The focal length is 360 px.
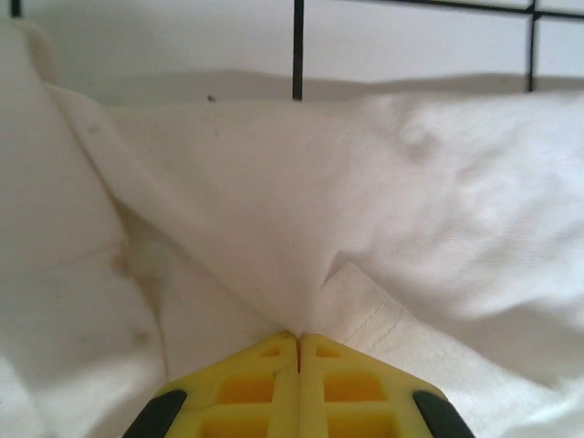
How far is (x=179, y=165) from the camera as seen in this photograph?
120 mm

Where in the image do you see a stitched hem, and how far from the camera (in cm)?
[374,314], 12.4 cm

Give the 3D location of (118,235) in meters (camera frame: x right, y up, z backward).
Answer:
(-0.054, -0.005, -0.112)

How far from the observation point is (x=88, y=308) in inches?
4.21

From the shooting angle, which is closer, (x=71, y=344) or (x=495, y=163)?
(x=71, y=344)

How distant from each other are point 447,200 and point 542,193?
0.041 meters

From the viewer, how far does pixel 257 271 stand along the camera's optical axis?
0.118 m

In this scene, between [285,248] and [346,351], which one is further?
[285,248]

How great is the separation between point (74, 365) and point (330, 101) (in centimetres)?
12.4

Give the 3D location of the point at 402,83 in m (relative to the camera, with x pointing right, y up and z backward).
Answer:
(0.045, 0.055, -0.144)

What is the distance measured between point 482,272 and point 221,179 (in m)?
0.102

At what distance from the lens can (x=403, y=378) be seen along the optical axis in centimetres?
6.8

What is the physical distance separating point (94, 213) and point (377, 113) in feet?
0.328

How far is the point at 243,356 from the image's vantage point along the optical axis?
77mm

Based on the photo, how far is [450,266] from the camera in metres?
0.134

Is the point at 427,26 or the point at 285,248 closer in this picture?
the point at 285,248

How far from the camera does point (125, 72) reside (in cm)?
13.0

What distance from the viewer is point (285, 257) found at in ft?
0.399
